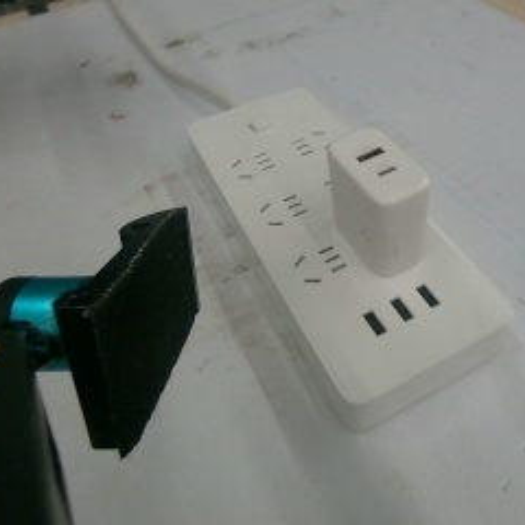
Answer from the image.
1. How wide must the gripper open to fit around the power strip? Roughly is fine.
80 mm
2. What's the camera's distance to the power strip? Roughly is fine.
203 mm
